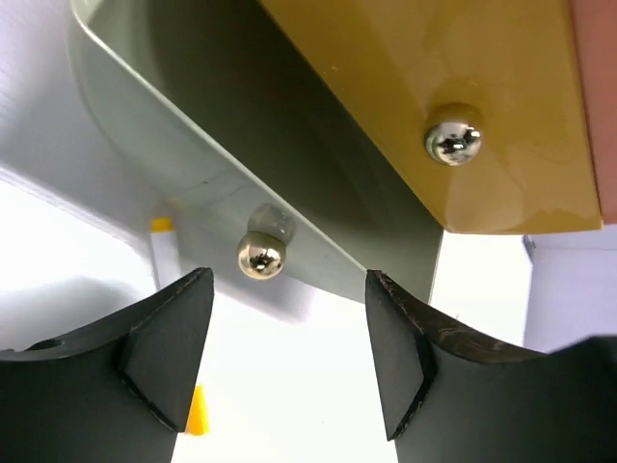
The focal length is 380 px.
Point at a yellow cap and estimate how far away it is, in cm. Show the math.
Position in the image: (198, 426)
Endpoints: (196, 435), (204, 397)
Size in the image = sqrt((204 - 196)**2 + (435 - 397)**2) = 39 px
Actual size ~ 2.1 cm
Distance = focal length * actual size / size in the image = 380 * 2.1 / 39 = 20.5 cm
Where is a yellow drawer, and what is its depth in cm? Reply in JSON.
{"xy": [397, 60], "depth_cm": 13.0}
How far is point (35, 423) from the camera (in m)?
0.056
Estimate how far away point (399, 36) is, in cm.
12.1
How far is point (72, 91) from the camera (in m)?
0.170
